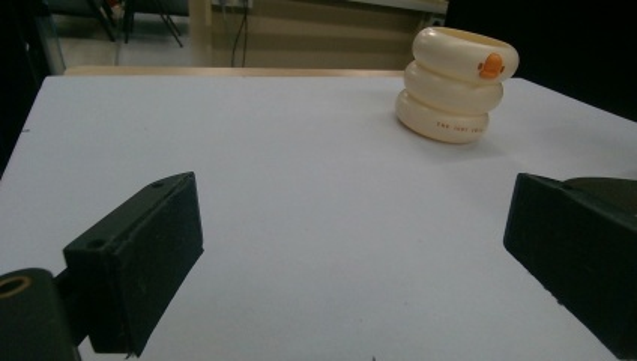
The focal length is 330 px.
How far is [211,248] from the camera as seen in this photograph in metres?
0.183

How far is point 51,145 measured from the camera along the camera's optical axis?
24.2 cm

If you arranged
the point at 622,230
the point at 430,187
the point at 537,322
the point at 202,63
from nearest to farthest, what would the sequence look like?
the point at 622,230, the point at 537,322, the point at 430,187, the point at 202,63

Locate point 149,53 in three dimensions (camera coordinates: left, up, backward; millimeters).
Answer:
(1396, 1051, -2676)

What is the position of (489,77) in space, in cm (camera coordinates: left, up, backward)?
(-15.6, 9.4, -29.6)

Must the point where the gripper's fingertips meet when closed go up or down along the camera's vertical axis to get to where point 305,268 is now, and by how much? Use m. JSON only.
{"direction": "down", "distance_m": 0.042}

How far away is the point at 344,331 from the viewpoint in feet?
0.507

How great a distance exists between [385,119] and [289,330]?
0.285 meters

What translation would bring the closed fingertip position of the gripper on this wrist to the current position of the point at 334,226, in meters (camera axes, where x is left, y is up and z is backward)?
(-0.001, -0.023, -0.102)

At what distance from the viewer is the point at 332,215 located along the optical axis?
22.5 cm

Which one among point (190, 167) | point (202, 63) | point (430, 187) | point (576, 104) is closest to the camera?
point (190, 167)

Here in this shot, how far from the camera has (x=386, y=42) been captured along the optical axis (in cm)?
184.8

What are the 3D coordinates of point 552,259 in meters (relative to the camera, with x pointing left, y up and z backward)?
(-0.057, -0.019, -0.079)

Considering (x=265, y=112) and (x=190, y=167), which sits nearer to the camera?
(x=190, y=167)

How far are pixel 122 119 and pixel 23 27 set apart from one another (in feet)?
3.938

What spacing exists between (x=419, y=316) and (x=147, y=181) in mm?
191

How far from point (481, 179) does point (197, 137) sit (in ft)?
0.848

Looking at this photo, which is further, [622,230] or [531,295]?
[531,295]

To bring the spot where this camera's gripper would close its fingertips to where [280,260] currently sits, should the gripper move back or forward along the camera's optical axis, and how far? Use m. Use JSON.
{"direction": "forward", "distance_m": 0.071}

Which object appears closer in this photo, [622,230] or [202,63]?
[622,230]

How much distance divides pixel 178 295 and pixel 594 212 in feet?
0.526

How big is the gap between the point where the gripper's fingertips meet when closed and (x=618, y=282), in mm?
71

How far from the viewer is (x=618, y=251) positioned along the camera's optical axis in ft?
0.210

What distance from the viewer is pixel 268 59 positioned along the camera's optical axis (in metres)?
1.620

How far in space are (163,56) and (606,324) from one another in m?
3.089

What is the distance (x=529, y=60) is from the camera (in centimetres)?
126.5

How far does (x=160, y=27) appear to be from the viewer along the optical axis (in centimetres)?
338.1
